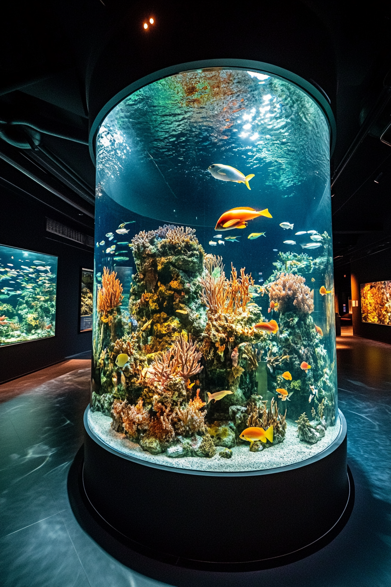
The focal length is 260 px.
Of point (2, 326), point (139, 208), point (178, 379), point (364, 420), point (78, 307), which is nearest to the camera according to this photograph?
point (178, 379)

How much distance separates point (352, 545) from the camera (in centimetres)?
211

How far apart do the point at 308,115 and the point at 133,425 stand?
3527 millimetres

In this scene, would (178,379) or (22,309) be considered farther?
(22,309)

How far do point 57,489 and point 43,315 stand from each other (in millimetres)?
6724

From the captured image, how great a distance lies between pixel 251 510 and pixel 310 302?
1.90 m

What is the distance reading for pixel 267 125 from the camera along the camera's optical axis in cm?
255

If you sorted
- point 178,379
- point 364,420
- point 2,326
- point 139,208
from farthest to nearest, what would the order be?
1. point 2,326
2. point 364,420
3. point 139,208
4. point 178,379

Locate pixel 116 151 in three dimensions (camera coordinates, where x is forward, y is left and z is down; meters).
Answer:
(2.95, 0.91, -1.64)

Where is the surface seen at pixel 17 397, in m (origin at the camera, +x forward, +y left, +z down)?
(5.68, 3.96, 2.32)

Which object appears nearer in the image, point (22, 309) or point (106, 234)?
point (106, 234)

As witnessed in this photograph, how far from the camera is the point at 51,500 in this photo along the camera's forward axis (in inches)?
104

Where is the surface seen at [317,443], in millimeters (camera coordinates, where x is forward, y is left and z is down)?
(2391, -1146, 1400)

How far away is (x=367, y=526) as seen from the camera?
7.58 ft

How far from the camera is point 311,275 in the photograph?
8.69ft

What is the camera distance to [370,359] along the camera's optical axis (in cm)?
905

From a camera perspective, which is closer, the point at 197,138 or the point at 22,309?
the point at 197,138

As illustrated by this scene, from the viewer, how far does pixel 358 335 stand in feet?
49.1

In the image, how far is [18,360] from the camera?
727 cm

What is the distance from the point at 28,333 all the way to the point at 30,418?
3.89 metres

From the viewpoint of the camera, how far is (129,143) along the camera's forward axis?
2.91m

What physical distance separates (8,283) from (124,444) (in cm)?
652

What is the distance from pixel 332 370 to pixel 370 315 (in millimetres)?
13351
